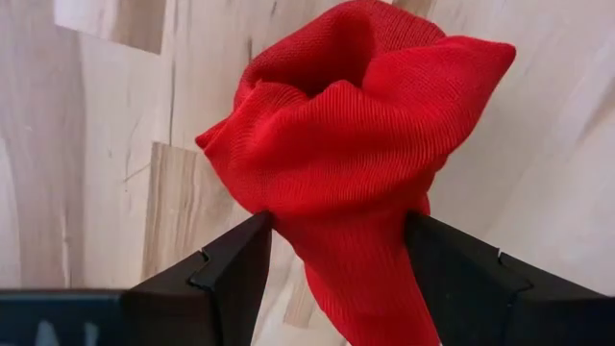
### For this photo, is the red cloth at (x=351, y=144) or pixel (x=99, y=23) closer to the camera?
(A) pixel (x=99, y=23)
(B) the red cloth at (x=351, y=144)
B

### Is pixel (x=307, y=172) at less than 24 cm from the camera?
(A) No
(B) Yes
B

### How far is it from pixel (x=488, y=48) over to pixel (x=99, y=23)?
(A) 29.6 cm
(B) 114.6 cm
(C) 15.0 cm
(D) 58.2 cm
C

### Which lies at a shorter distance from the camera: pixel (x=244, y=242) or pixel (x=545, y=70)?
(A) pixel (x=244, y=242)
(B) pixel (x=545, y=70)
A

